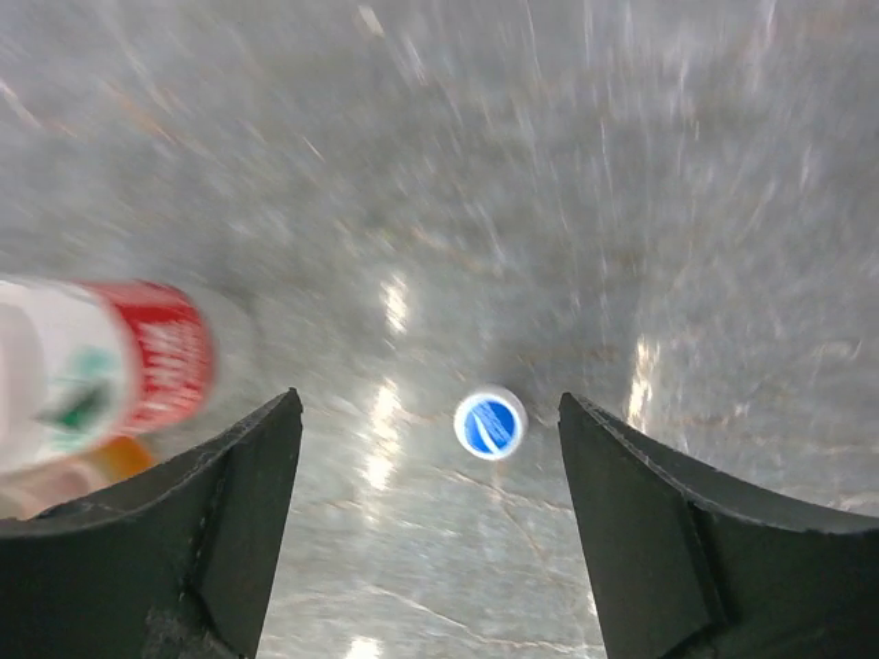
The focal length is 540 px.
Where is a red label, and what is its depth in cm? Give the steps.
Position in the image: (166, 328)
Endpoints: (138, 281), (174, 424)
Size in the image = √((174 - 138)² + (424 - 281)²) = 147 px
Physical size ≈ 6.2 cm
Depth = focal length · physical size / size in the image = 540 · 6.2 / 147 = 22.8 cm
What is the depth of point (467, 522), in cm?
25.7
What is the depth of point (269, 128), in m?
0.27
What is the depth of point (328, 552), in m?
0.28
